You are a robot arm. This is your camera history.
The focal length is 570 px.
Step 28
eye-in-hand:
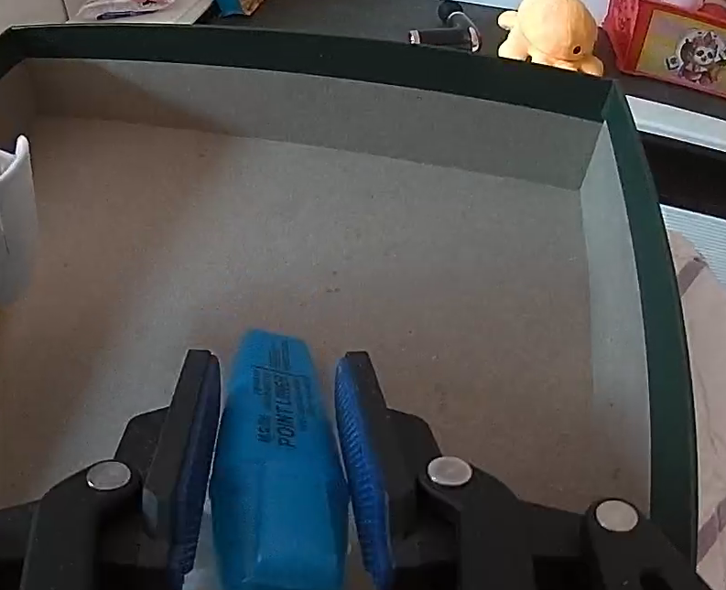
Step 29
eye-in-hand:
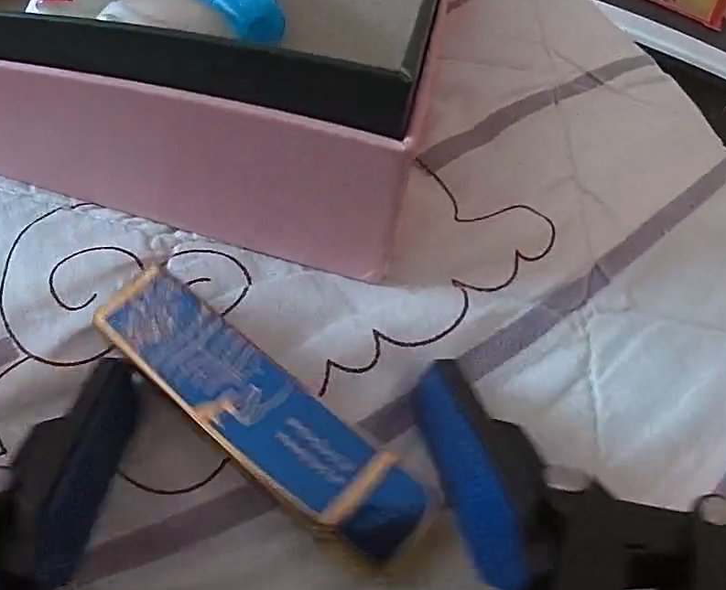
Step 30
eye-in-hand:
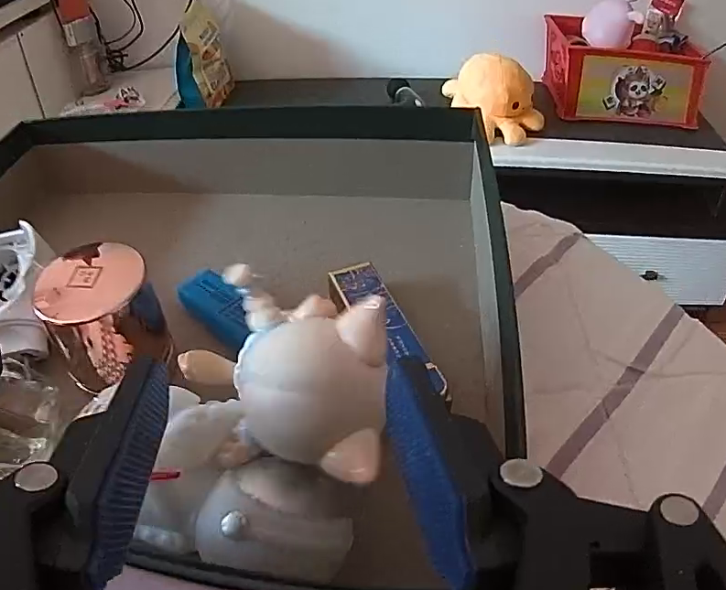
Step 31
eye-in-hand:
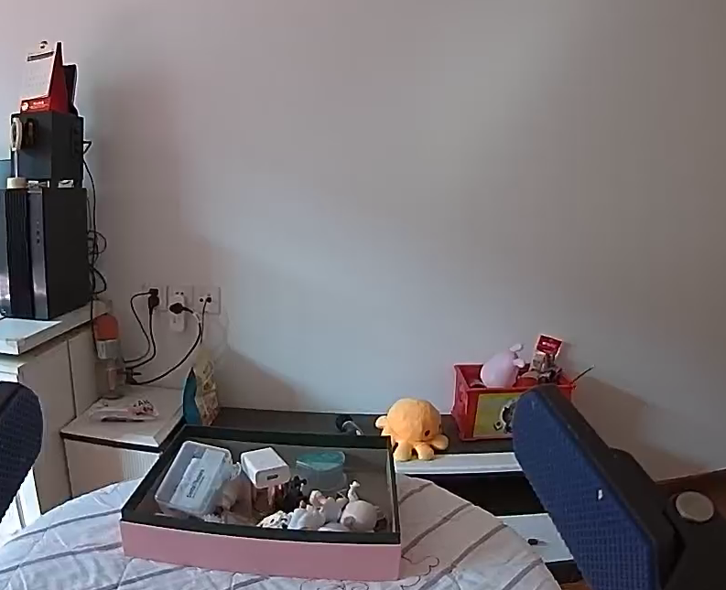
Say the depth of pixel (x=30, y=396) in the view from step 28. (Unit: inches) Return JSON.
{"value_in": 6.2}
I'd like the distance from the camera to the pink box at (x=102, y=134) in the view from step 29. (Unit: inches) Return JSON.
{"value_in": 4.4}
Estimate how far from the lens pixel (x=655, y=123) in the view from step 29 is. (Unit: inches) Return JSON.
{"value_in": 7.1}
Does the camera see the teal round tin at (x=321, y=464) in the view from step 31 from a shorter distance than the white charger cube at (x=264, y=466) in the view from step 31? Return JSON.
{"value": false}
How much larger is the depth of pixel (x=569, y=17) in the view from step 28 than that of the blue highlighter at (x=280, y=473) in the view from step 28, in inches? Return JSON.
{"value_in": 27.5}
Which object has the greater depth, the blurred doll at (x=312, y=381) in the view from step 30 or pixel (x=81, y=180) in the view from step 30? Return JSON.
{"value": "pixel (x=81, y=180) in the view from step 30"}
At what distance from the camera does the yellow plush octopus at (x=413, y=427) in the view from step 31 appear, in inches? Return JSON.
{"value_in": 56.8}
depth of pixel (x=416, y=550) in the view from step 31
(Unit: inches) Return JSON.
{"value_in": 22.1}
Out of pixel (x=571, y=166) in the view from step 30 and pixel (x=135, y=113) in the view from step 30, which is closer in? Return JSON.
{"value": "pixel (x=135, y=113) in the view from step 30"}
